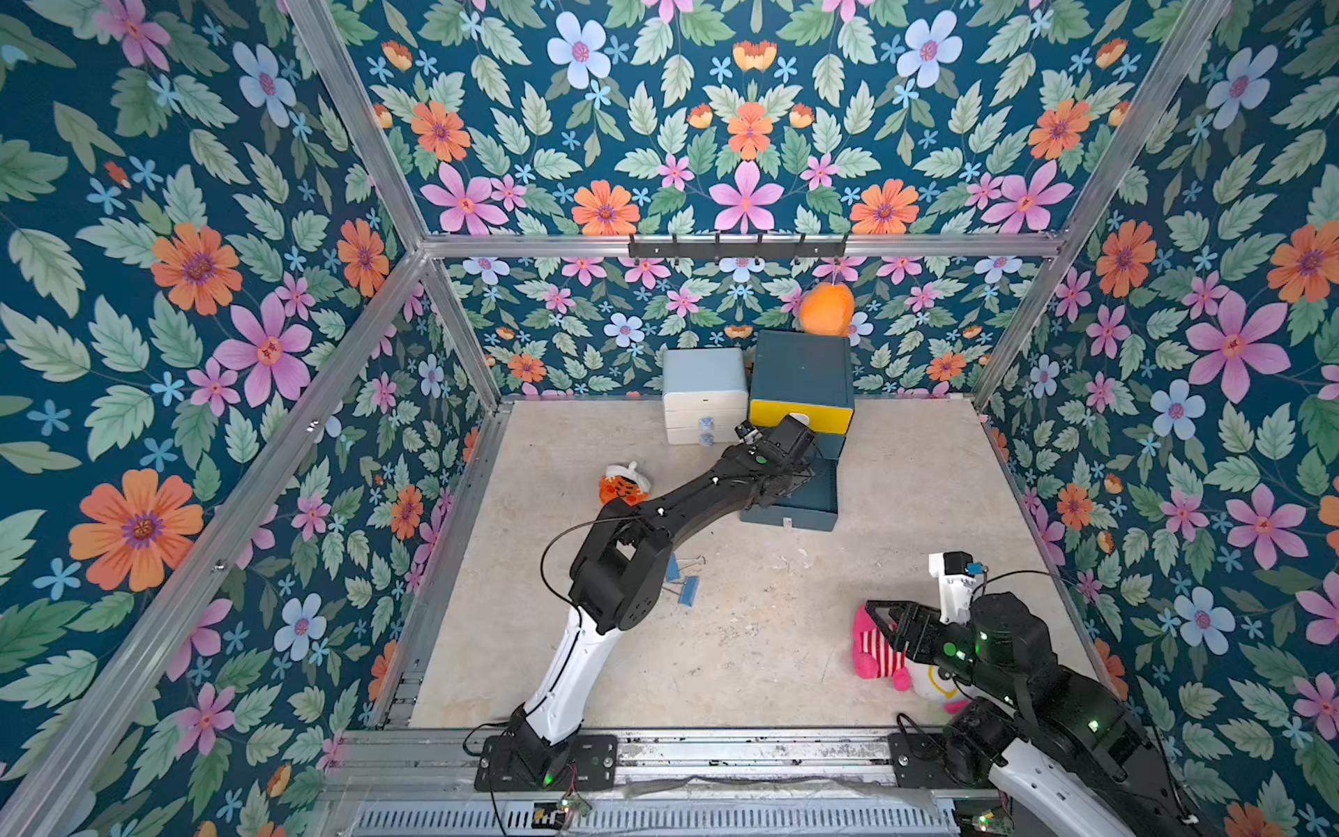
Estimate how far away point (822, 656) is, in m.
0.853
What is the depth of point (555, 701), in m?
0.621
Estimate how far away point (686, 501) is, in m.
0.616
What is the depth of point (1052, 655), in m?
0.532
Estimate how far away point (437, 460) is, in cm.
106.3
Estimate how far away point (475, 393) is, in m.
1.219
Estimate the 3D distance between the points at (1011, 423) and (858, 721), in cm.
74.5
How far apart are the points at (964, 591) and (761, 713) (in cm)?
37.1
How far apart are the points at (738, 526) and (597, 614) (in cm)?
45.6
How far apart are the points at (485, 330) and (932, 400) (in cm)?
104.3
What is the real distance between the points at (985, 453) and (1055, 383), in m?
0.203
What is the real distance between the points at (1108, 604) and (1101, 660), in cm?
10.2
